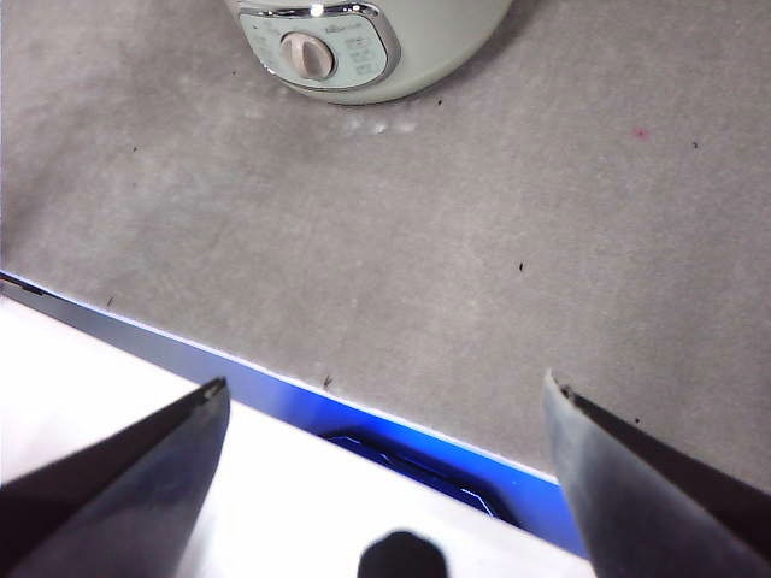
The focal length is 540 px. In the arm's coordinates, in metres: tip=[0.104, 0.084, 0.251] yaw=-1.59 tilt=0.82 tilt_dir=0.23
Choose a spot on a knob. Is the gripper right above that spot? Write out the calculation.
Knob: at (306, 53)
Where the gripper would land: (491, 489)
Error right in the image: about -0.103 m
Error up in the image: about 0.281 m
Image right, in the arm's axes = (cos(yaw), sin(yaw)) = (cos(-1.59), sin(-1.59)) = (-0.019, -1.000)
Image up, in the arm's axes = (-sin(yaw), cos(yaw)) = (1.000, -0.019)
Move = error right * image right + error up * image up = -0.103 * (-0.019, -1.000) + 0.281 * (1.000, -0.019) = (0.283, 0.098) m
Target = tip + move = (0.104, 0.084) + (0.283, 0.098) = (0.387, 0.182) m
Length of the move = sqrt(0.283^2 + 0.098^2) = 0.299 m
Lined up (within 0.02 m)? 0.299 >= 0.02, so no
